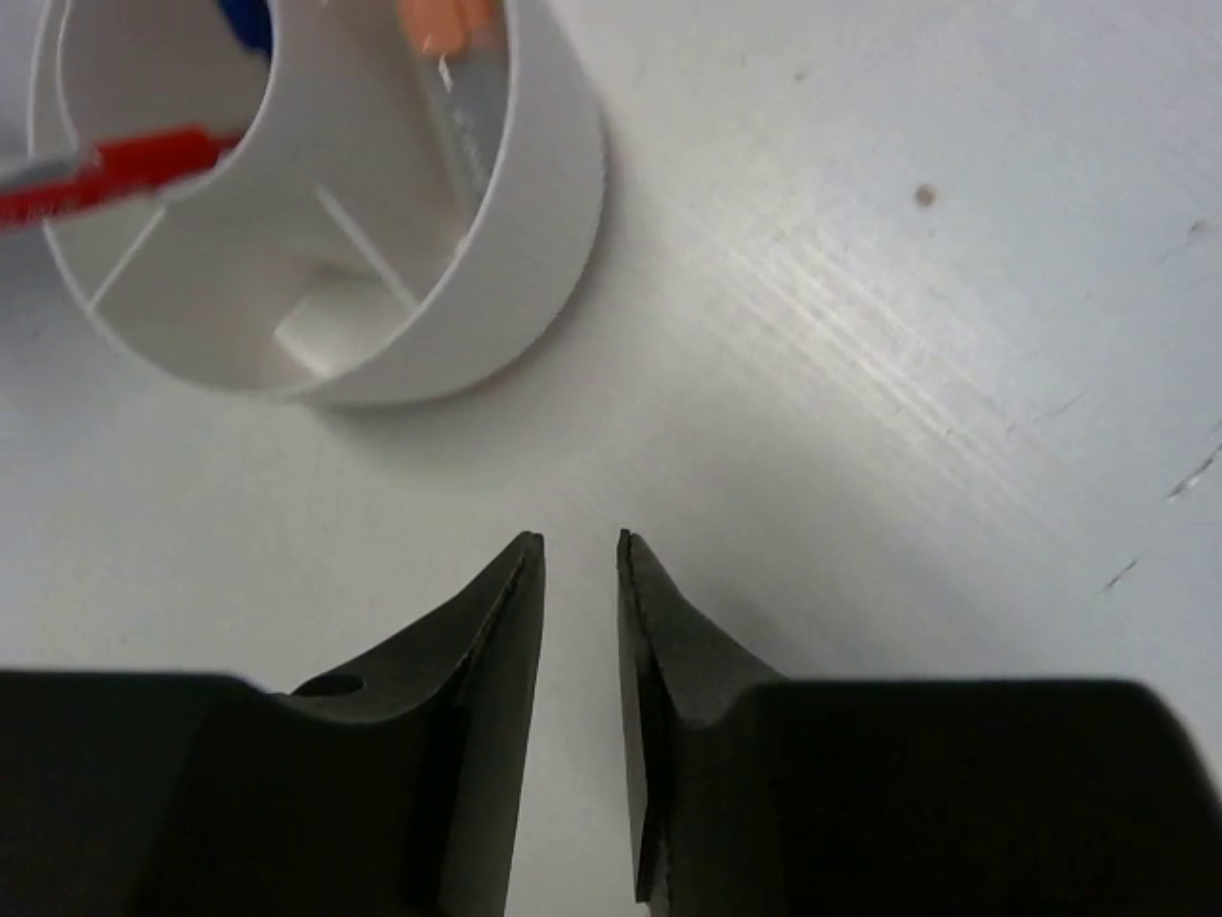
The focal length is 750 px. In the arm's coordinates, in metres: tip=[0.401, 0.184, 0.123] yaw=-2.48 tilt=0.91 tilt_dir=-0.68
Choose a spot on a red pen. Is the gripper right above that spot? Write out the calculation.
Red pen: at (48, 190)
Spot straight below the gripper: (684, 516)
Error right in the picture ≈ -0.093 m
Error up in the picture ≈ 0.069 m
Picture right, in the arm's axes = (cos(yaw), sin(yaw)) = (cos(-2.48), sin(-2.48)) = (-0.789, -0.614)
Picture up, in the arm's axes = (-sin(yaw), cos(yaw)) = (0.614, -0.789)
Move = error right × picture right + error up × picture up = -0.093 × (-0.789, -0.614) + 0.069 × (0.614, -0.789) = (0.116, 0.003) m
Target = tip + move = (0.401, 0.184) + (0.116, 0.003) = (0.517, 0.187) m
Length of the move = √(0.116² + 0.003²) = 0.116 m
Lined up (within 0.02 m)? 0.116 ≥ 0.02, so no
